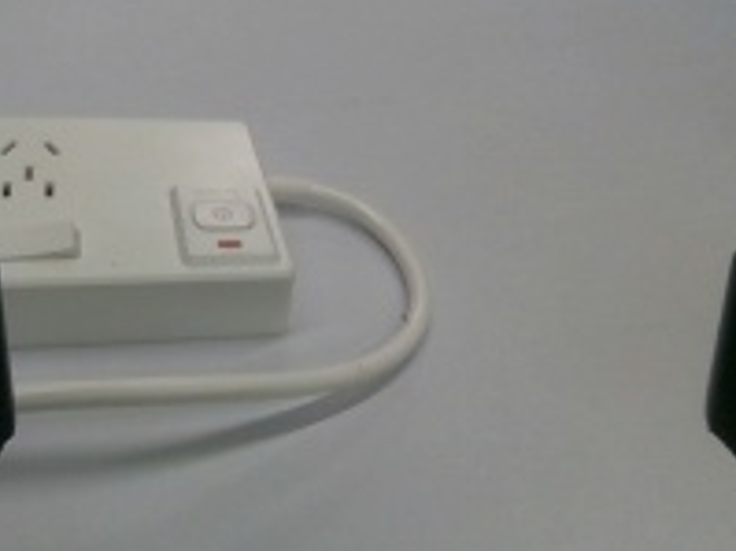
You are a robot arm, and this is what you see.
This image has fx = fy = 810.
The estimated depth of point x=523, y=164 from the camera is 36 cm.
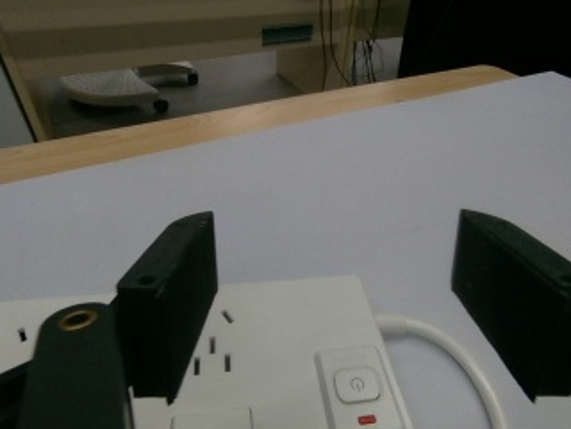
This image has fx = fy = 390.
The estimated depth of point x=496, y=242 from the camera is 8 cm.
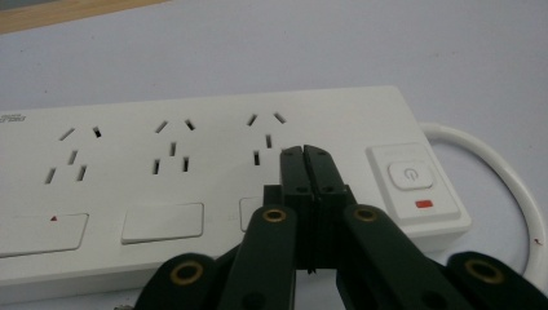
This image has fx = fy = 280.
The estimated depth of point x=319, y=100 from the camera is 15 cm.
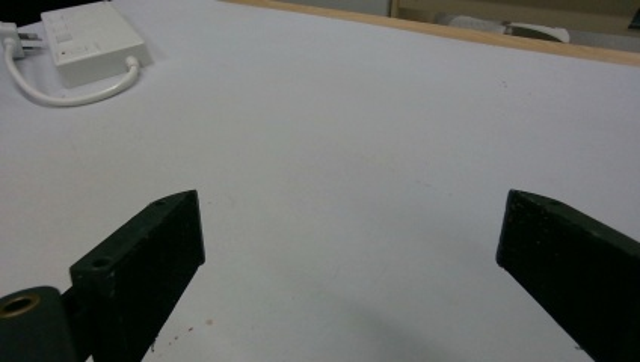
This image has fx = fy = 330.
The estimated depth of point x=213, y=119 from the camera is 27 cm.
